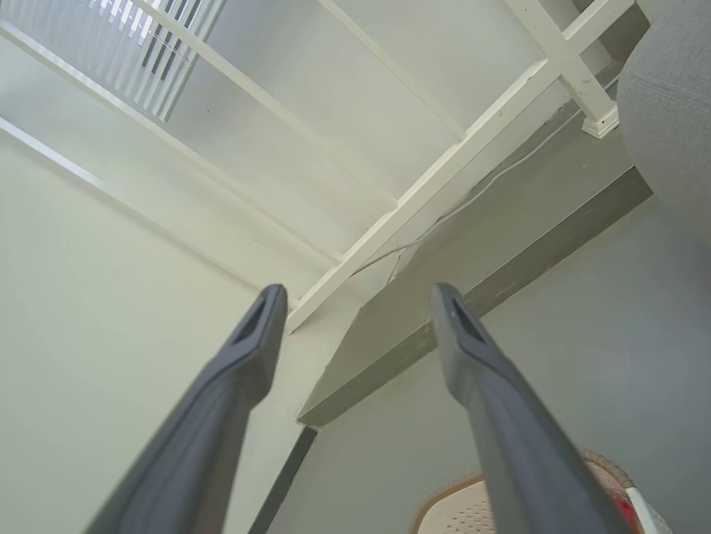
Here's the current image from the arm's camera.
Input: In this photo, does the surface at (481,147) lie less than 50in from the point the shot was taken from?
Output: Yes.
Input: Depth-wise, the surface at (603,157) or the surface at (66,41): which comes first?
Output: The surface at (603,157).
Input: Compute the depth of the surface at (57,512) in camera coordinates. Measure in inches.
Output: ~28.5in.
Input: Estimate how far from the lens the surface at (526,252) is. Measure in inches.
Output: ~25.8in.
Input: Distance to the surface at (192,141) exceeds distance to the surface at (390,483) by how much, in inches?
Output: ~8.2in.
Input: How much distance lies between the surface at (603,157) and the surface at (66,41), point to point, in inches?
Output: ~45.0in.
